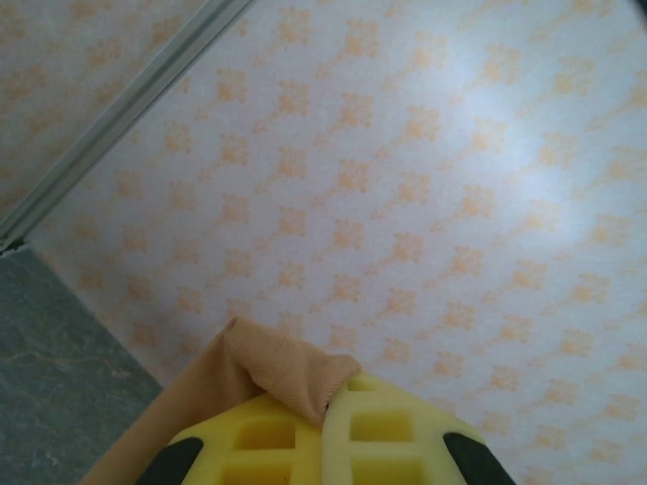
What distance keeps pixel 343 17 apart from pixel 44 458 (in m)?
0.725

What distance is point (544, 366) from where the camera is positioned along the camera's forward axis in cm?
65.1

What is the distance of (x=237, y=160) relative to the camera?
62.2cm

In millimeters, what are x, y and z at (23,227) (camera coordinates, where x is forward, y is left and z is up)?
(691, 517, 27)

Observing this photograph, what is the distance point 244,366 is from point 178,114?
2.007ft

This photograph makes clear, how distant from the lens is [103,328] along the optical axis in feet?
2.386

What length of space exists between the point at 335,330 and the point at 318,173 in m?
0.273

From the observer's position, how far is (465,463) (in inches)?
2.16

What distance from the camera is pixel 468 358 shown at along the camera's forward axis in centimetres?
66.9

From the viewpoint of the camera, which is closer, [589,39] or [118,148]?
[589,39]

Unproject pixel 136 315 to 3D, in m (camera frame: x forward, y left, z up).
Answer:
(0.737, 0.338, -0.135)

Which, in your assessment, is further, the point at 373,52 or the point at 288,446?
the point at 373,52

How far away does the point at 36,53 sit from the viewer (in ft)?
1.283

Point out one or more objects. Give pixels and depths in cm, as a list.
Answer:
- patterned wall (405, 152): 58.3 cm

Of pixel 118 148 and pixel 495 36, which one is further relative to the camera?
pixel 118 148

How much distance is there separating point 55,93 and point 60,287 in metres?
0.381

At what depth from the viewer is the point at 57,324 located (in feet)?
2.163

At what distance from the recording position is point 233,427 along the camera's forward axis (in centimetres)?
6.5
